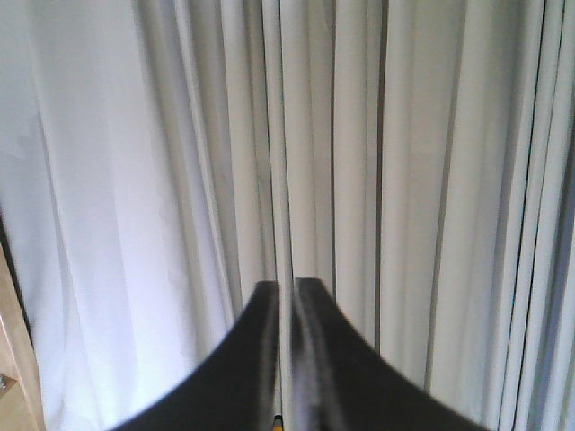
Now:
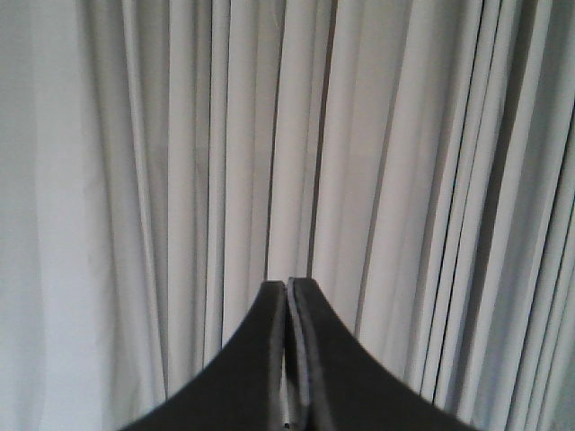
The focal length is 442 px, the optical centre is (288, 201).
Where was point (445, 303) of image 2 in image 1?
[525, 301]
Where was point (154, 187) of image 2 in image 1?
[221, 201]
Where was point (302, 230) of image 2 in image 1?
[367, 234]
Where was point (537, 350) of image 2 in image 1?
out of view
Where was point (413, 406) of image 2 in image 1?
on the gripper
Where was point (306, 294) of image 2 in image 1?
on the gripper
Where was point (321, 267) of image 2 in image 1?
[389, 270]
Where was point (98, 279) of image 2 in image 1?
[177, 292]
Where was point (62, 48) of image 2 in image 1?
[129, 81]
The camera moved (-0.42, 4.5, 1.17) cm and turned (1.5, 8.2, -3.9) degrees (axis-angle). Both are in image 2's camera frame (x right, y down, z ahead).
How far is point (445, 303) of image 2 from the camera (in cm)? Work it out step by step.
In image 1: (525, 301)
Lens distortion: small
With the camera's turn undone = (525, 301) rotated by (-1.5, -8.2, 3.9) degrees = (443, 320)
Shift in y = 320 − 303 = 17 px
Pixels from centre = 320 − 201 = 119 px
Depth = (focal length × move down − pixels from centre × move ahead) / shift = (442 × 4.5 − 119 × 1.17) / 17 = (1989 − 139.23) / 17 = 1849.77 / 17 = 108.8 cm
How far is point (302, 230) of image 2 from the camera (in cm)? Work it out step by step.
In image 1: (367, 234)
Lens distortion: small
With the camera's turn undone = (367, 234) rotated by (-1.5, -8.2, 3.9) degrees = (300, 248)
Shift in y = 248 − 230 = 18 px
Pixels from centre = 248 − 201 = 47 px
Depth = (focal length × move down − pixels from centre × move ahead) / shift = (442 × 4.5 − 47 × 1.17) / 18 = (1989 − 54.99) / 18 = 1934.01 / 18 = 107.4 cm
